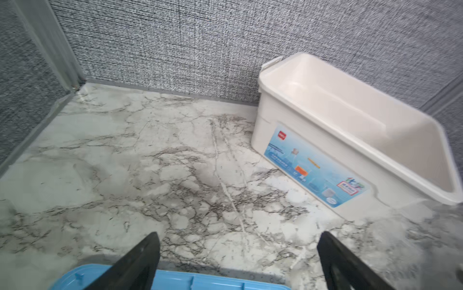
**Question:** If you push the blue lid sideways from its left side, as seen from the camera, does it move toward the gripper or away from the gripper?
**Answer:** Toward the gripper.

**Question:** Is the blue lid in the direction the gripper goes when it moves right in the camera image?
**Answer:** No.

